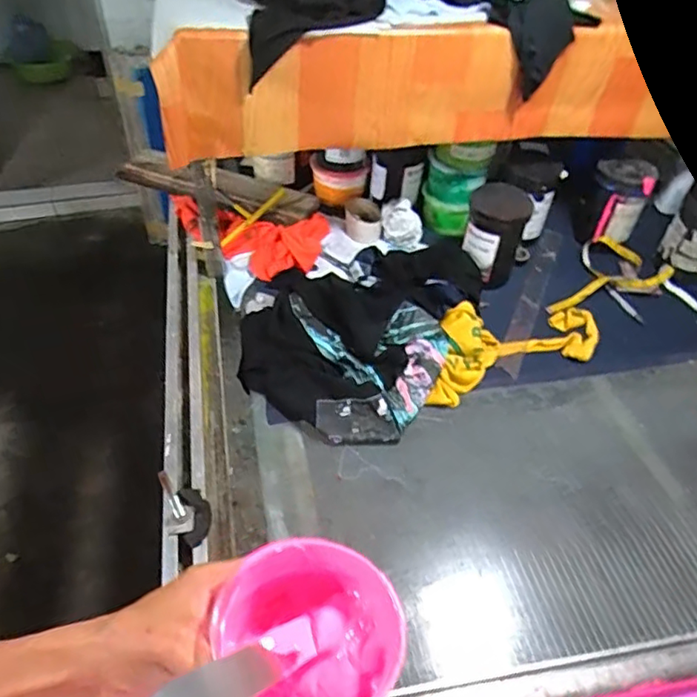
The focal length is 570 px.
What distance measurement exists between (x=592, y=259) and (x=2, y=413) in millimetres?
1678

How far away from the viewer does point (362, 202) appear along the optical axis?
1.152 metres

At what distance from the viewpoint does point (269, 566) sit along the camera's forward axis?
39.6 centimetres

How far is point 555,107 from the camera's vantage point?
0.952m

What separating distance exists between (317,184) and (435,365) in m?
0.550

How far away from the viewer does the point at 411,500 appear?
0.759 metres

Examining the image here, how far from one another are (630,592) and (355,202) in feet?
2.675

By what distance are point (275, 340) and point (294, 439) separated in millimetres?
183

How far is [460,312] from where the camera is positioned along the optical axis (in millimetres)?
921

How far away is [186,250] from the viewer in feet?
3.410

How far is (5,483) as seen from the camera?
1.555 meters

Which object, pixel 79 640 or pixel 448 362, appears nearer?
pixel 79 640

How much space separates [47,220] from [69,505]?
4.123ft

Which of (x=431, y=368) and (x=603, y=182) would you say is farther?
(x=603, y=182)

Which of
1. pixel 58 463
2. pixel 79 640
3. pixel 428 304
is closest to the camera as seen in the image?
pixel 79 640

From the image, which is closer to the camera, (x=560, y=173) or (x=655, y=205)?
(x=560, y=173)

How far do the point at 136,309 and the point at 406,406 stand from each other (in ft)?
4.860

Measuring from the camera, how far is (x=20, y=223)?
87.79 inches

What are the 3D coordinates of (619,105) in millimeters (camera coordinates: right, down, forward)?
(459, -411, 970)

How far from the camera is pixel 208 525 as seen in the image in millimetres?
682

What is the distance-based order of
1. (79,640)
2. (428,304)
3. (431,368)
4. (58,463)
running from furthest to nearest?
1. (58,463)
2. (428,304)
3. (431,368)
4. (79,640)

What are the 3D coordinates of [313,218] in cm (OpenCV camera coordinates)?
(-6.8, -25.3, 111.1)

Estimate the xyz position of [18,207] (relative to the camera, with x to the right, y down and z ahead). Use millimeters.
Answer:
(-1279, -544, 2217)
